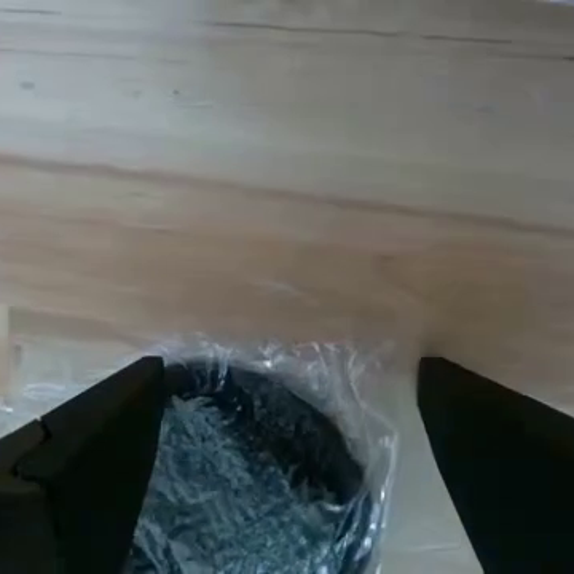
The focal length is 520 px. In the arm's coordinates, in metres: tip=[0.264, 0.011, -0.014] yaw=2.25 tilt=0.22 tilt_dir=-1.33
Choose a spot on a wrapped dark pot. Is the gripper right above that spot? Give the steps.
Wrapped dark pot: pixel (244, 455)
Where the gripper would land: (292, 377)
Offset right in the image: about -0.010 m
Offset up in the image: about -0.017 m
Image right, in the arm's axes = (cos(yaw), sin(yaw)) = (cos(2.25), sin(2.25)) = (-0.628, 0.778)
Image up, in the arm's axes = (-sin(yaw), cos(yaw)) = (-0.778, -0.628)
Move = offset right * image right + offset up * image up = -0.010 * (-0.628, 0.778) + (-0.017) * (-0.778, -0.628) = (0.020, 0.003) m
Goal = tip + move = (0.264, 0.011) + (0.020, 0.003) = (0.284, 0.014) m
Length of the move = sqrt(0.020^2 + 0.003^2) = 0.02022 m
Lined up (within 0.02 m)? 0.02022 >= 0.02, so no
